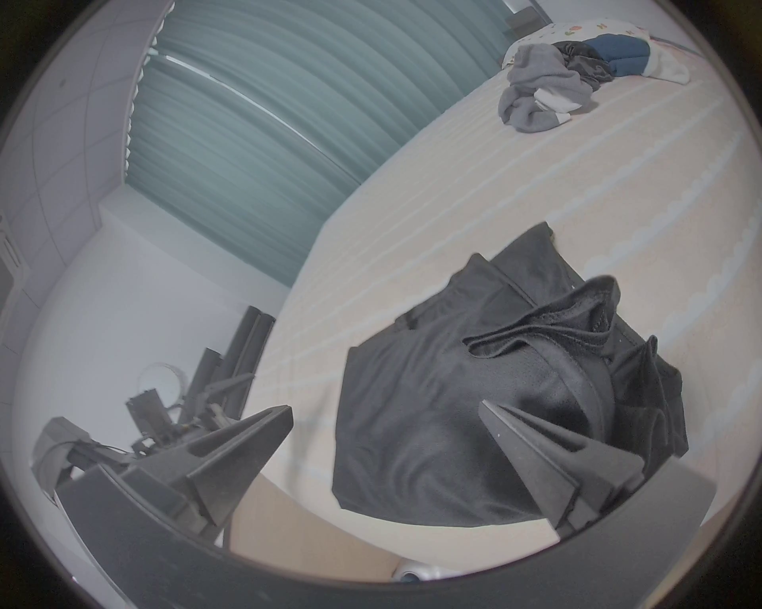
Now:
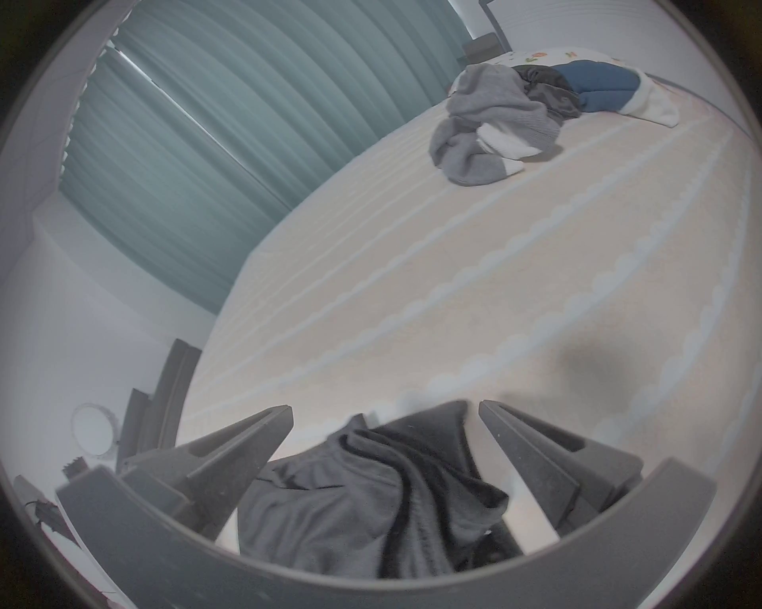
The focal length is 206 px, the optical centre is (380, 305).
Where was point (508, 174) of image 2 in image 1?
[560, 123]
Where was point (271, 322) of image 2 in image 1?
[371, 249]
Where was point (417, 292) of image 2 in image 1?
[505, 192]
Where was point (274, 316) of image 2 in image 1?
[373, 245]
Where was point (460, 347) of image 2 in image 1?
[541, 210]
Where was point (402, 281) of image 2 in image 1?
[493, 190]
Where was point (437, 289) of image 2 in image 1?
[520, 188]
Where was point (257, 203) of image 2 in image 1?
[329, 180]
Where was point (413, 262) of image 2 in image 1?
[499, 179]
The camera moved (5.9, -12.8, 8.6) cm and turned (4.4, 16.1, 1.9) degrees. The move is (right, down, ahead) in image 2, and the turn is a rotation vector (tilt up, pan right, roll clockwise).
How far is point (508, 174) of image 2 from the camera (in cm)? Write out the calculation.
In image 1: (560, 123)
Lens distortion: too large to triangulate
Depth ≈ 20.3 cm
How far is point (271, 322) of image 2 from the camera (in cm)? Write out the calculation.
In image 1: (371, 249)
Lens distortion: too large to triangulate
Depth ≈ 38.0 cm
